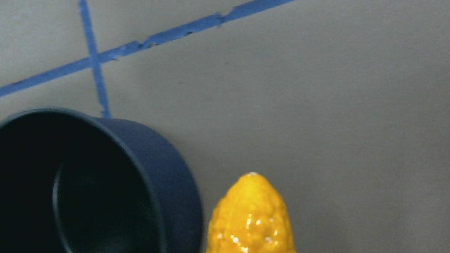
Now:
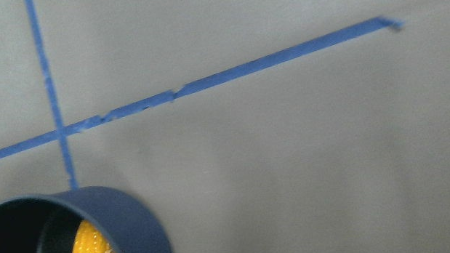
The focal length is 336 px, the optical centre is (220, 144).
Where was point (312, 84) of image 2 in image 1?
[384, 7]
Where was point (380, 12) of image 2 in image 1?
out of view
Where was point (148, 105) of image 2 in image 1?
[192, 30]
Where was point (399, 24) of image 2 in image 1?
out of view
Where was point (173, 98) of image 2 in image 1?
[220, 22]
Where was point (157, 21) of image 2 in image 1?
out of view
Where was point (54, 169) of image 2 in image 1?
[85, 99]
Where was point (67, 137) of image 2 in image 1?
[102, 65]
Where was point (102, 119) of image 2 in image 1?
[141, 45]
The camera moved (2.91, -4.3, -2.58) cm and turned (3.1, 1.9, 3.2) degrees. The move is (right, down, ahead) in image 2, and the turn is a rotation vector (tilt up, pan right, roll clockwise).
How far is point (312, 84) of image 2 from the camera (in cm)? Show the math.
In image 1: (384, 7)
Lens distortion: small
Corrected for the turn = (384, 7) rotated by (-3.1, -1.9, -3.2) degrees = (360, 21)
Disparity in y = 21 - 84 = -63 px
Pixels from centre = 21 - 144 = -123 px
Depth = (focal length · move down - pixels from centre · move ahead) / disparity = (336 · (-4.3) - (-123) · (-2.58)) / (-63) = (-1444.8 - 317.34) / (-63) = -1762.14 / (-63) = 28.0 cm
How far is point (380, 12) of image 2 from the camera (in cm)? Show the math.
In image 1: out of view, so can't triangulate
Depth by eye ≈ 26.3 cm
